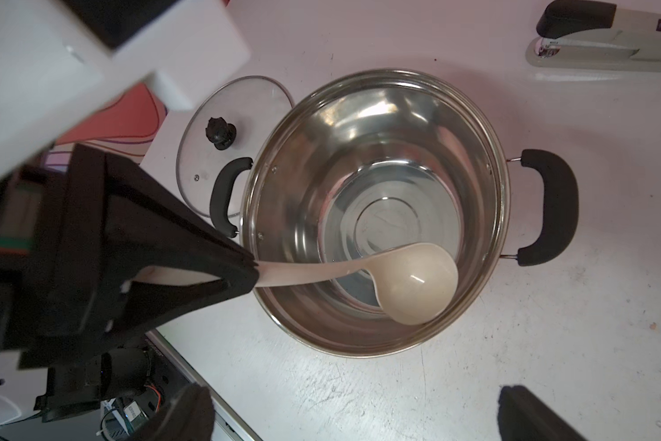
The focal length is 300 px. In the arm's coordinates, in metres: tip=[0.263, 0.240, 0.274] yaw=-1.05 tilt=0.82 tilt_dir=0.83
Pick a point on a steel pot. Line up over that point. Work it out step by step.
Steel pot: pixel (379, 169)
Spot straight below the gripper: (434, 353)
Offset right in the picture ≈ -0.058 m
Offset up in the picture ≈ 0.218 m
Picture right, in the arm's axes = (cos(yaw), sin(yaw)) = (cos(-1.05), sin(-1.05)) = (0.498, -0.867)
Picture up, in the arm's axes = (-sin(yaw), cos(yaw)) = (0.867, 0.498)
Move = offset right · picture right + offset up · picture up = -0.058 · (0.498, -0.867) + 0.218 · (0.867, 0.498) = (0.160, 0.159) m
Goal = tip + move = (0.263, 0.240) + (0.160, 0.159) = (0.423, 0.399) m
Distance to move = √(0.160² + 0.159²) = 0.226 m
Already lined up (within 0.02 m)? 0.226 ≥ 0.02, so no
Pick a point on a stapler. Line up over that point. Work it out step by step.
Stapler: pixel (602, 36)
Spot straight below the gripper: (434, 353)
Offset right in the picture ≈ 0.196 m
Offset up in the picture ≈ 0.300 m
Picture right, in the arm's axes = (cos(yaw), sin(yaw)) = (cos(-1.05), sin(-1.05)) = (0.498, -0.867)
Picture up, in the arm's axes = (-sin(yaw), cos(yaw)) = (0.867, 0.498)
Move = offset right · picture right + offset up · picture up = 0.196 · (0.498, -0.867) + 0.300 · (0.867, 0.498) = (0.358, -0.021) m
Goal = tip + move = (0.263, 0.240) + (0.358, -0.021) = (0.621, 0.219) m
Distance to move = √(0.358² + (-0.021)²) = 0.359 m
Already lined up (within 0.02 m)? 0.359 ≥ 0.02, so no
